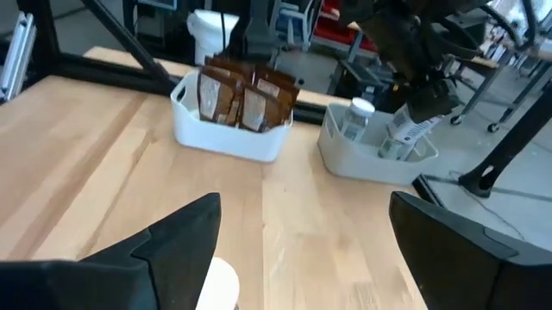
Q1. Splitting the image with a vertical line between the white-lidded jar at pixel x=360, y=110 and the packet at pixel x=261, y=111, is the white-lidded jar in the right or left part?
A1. right

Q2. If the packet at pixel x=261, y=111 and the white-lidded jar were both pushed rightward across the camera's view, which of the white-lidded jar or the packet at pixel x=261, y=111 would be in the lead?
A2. the white-lidded jar

